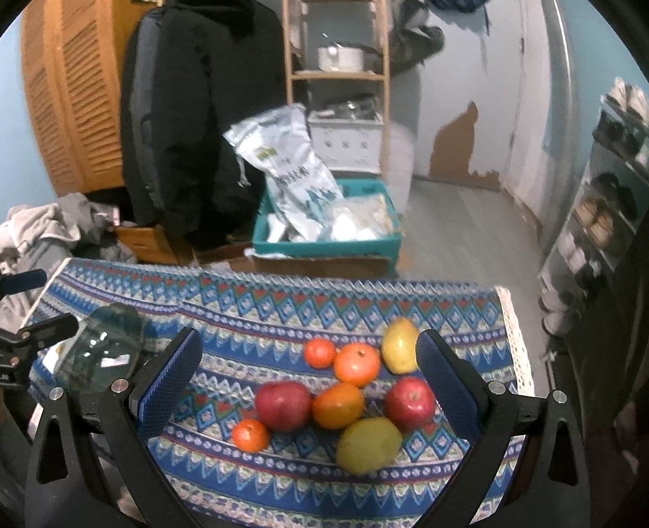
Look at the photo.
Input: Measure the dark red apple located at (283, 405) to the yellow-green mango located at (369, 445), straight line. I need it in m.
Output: 0.108 m
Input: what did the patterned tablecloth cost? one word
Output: Unknown
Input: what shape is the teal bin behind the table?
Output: Rectangular, with an open top
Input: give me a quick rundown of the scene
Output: Several pieces of fruit are grouped on a blue patterned cloth, with black gripper parts reaching in from both sides. Behind it there's a teal bin with a silvery bag in it, dark coats hanging up and a shelf. Shoes are stacked on a rack at the right.
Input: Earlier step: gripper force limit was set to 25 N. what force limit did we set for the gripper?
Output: The gripper force limit was set to 25 N.
